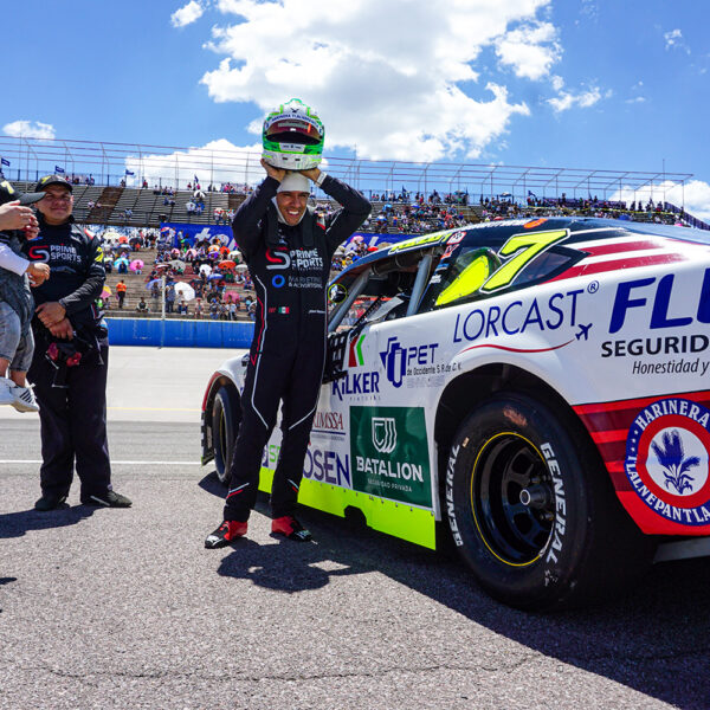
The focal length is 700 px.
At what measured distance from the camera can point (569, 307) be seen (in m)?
2.35

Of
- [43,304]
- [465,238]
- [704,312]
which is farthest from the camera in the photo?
[43,304]

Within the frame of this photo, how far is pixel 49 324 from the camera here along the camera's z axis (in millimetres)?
4148

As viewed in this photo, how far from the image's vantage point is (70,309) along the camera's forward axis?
4.25 m

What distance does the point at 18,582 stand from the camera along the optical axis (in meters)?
2.87

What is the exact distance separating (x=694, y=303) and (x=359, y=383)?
176 cm

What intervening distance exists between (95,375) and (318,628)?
2748 millimetres

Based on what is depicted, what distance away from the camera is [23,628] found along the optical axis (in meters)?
2.37

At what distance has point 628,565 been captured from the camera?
7.66 feet

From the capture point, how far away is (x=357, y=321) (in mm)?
3812

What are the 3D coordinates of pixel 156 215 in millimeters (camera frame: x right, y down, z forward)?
(-12224, -8575, 43188)

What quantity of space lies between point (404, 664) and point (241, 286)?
3315 centimetres

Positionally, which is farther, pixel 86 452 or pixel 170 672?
pixel 86 452

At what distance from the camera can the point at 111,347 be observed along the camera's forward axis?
25828 mm

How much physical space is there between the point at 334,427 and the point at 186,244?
36332 mm

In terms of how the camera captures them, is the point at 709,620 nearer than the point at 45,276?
Yes

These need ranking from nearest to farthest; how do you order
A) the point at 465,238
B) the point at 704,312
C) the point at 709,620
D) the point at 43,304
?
the point at 704,312 → the point at 709,620 → the point at 465,238 → the point at 43,304

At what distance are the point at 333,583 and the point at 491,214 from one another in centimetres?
3784

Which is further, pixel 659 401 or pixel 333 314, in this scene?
pixel 333 314

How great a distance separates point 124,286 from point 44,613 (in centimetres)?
3116

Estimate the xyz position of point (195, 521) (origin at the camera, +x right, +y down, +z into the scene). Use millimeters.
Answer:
(-909, 949, 3998)

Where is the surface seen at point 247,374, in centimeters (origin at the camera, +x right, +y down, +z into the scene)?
(-57, 10, 371)

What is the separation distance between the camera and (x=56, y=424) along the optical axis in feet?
14.6
